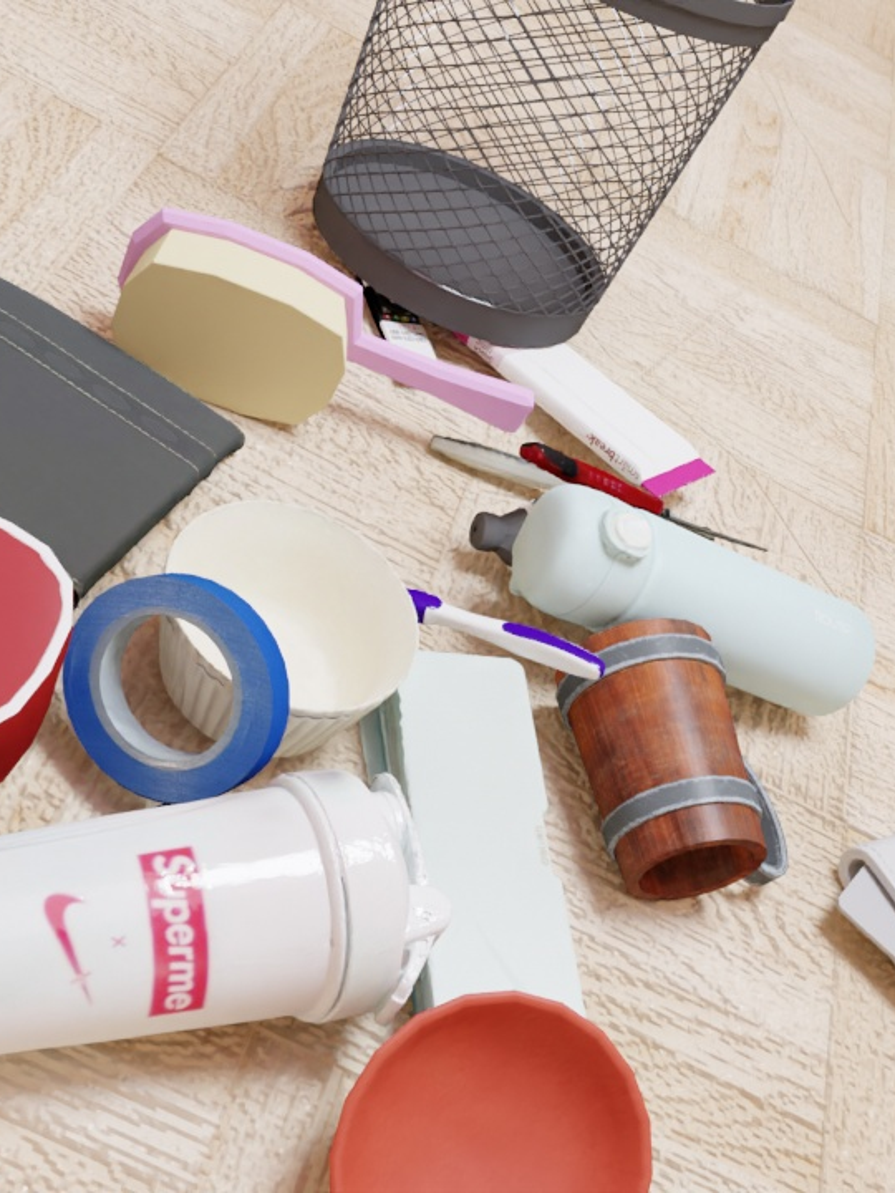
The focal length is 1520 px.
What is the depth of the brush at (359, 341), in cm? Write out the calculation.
Opposite edges: (127, 242), (530, 392)
Real size parallel to the image plane ≈ 22.4 cm
Size in pixels = sqrt((530 - 127)^2 + (392 - 242)^2) = 430 px
Distance from the camera = focal length * real size / size in pixels = 1520 * 22.4 / 430 = 79.2 cm
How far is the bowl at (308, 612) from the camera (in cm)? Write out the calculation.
Opposite edges: (158, 628), (418, 628)
Real size parallel to the image plane ≈ 11.5 cm
Size in pixels = 418 - 158 = 260 px
Distance from the camera = focal length * real size / size in pixels = 1520 * 11.5 / 260 = 67.2 cm
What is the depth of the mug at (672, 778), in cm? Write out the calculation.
Opposite edges: (621, 624), (712, 892)
Real size parallel to the image plane ≈ 13.5 cm
Size in pixels = sqrt((712 - 621)^2 + (892 - 624)^2) = 283 px
Distance from the camera = focal length * real size / size in pixels = 1520 * 13.5 / 283 = 72.5 cm
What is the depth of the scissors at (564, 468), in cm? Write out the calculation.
Opposite edges: (437, 455), (764, 547)
Real size parallel to the image plane ≈ 18.6 cm
Size in pixels = sqrt((764 - 437)^2 + (547 - 455)^2) = 340 px
Distance from the camera = focal length * real size / size in pixels = 1520 * 18.6 / 340 = 83.2 cm
